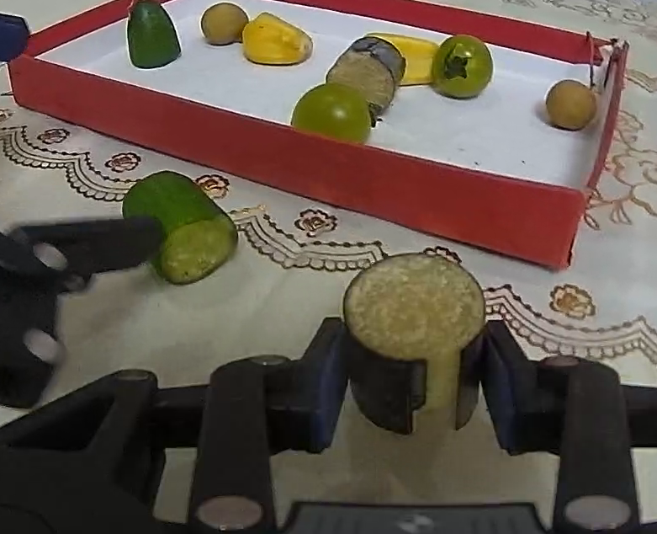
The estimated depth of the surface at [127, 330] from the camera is 21.0 centimeters.
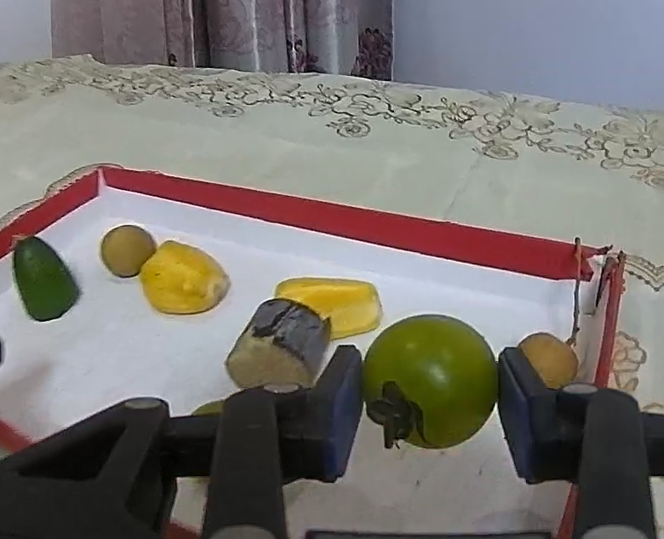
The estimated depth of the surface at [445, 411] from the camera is 12.7 centimeters.
